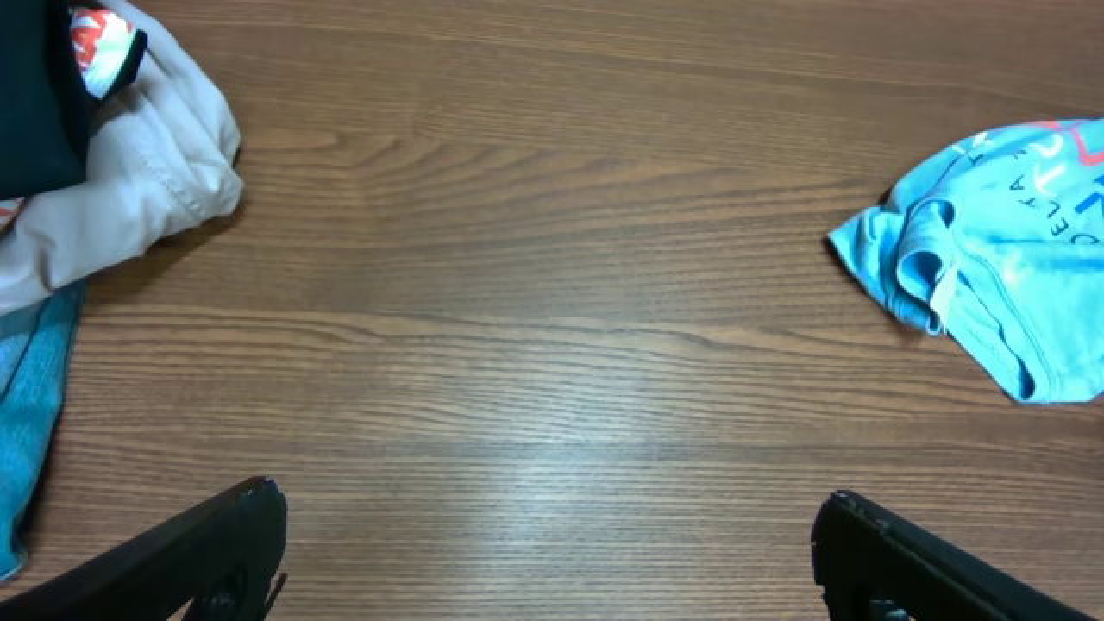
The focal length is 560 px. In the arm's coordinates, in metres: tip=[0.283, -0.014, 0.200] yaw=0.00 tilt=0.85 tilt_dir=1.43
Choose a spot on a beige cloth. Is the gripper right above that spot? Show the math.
Beige cloth: at (163, 183)
Where the gripper would land: (487, 528)
Offset right in the picture ≈ -0.167 m
Offset up in the picture ≈ 0.152 m
Picture right, in the arm's axes = (cos(yaw), sin(yaw)) = (cos(0.00), sin(0.00)) = (1.000, 0.000)
Picture up, in the arm's axes = (-sin(yaw), cos(yaw)) = (0.000, 1.000)
Move = offset right × picture right + offset up × picture up = -0.167 × (1.000, 0.000) + 0.152 × (0.000, 1.000) = (-0.167, 0.152) m
New position = tip + move = (0.283, -0.014) + (-0.167, 0.152) = (0.116, 0.138) m
Length of the move = √((-0.167)² + 0.152²) = 0.226 m
Lined up (within 0.02 m)? 0.226 ≥ 0.02, so no
